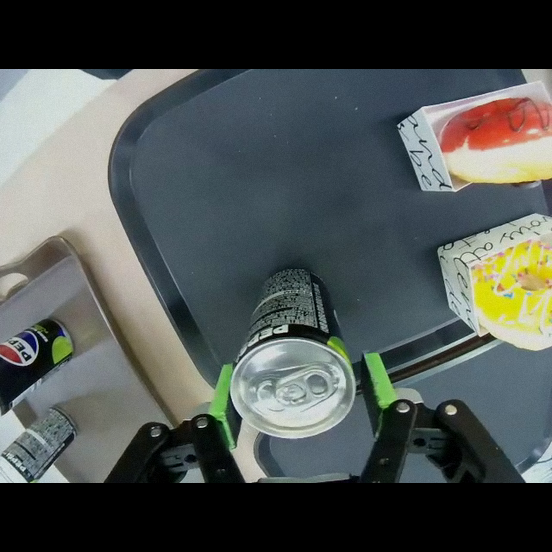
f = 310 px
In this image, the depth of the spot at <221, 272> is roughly 232 mm.
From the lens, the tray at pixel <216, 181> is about 212 mm away.
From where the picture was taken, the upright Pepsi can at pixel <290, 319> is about 144 mm away.
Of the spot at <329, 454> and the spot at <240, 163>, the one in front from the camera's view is the spot at <240, 163>.
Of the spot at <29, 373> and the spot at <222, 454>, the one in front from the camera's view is the spot at <222, 454>.
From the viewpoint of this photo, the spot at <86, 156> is 214 mm away.
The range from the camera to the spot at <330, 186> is 205 mm.
